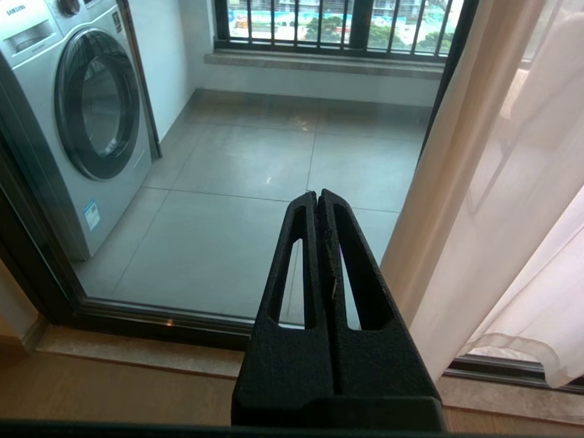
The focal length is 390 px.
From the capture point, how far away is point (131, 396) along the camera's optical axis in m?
1.050

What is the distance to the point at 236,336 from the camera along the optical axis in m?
1.162

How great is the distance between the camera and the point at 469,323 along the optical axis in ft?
2.287

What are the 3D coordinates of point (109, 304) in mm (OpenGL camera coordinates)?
(-559, -262, -1181)

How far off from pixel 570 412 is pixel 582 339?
0.300 meters

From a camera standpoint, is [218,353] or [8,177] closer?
[8,177]

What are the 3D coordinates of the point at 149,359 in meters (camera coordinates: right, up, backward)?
(-0.420, -0.415, -1.136)

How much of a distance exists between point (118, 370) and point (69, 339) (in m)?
0.199

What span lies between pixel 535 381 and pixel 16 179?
143.0 cm

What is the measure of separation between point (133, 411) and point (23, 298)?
0.425 metres

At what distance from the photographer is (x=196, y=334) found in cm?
117.5

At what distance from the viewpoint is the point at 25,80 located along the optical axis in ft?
2.919

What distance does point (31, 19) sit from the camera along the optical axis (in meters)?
0.895

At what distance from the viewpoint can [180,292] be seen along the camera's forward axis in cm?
123.0

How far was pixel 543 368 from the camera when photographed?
100.8 cm

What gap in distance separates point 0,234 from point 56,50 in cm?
48.2

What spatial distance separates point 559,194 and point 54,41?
1134 mm

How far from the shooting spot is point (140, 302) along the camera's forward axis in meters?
1.212

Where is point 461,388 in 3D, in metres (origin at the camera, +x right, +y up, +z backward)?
(0.478, -0.481, -1.110)
